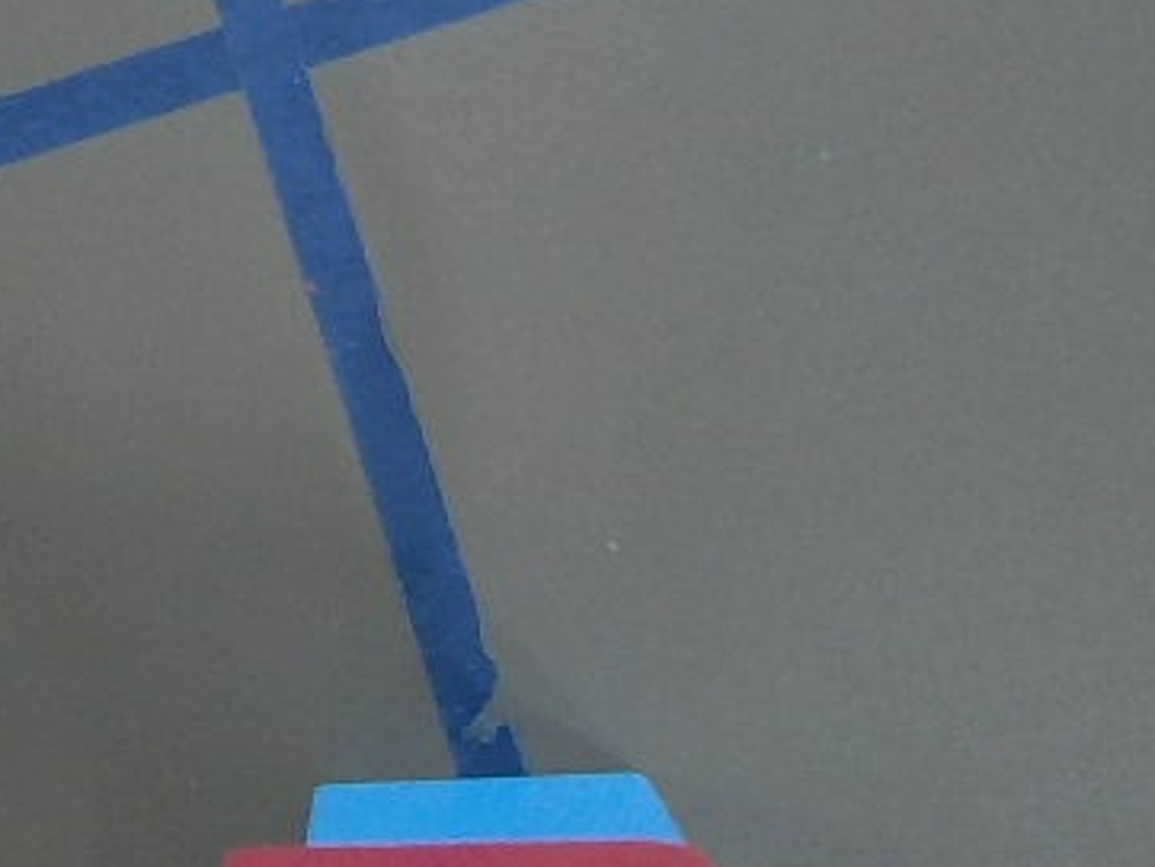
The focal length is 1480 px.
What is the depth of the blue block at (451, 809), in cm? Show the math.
Actual span: about 4.9 cm
Opposite edges: (311, 809), (667, 809)
Span in pixels = 667 - 311 = 356 px
Distance from the camera = focal length * actual span / span in pixels = 1480 * 4.9 / 356 = 20.4 cm
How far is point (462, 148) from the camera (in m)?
0.223
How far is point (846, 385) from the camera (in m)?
0.221
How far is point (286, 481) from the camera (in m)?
0.221
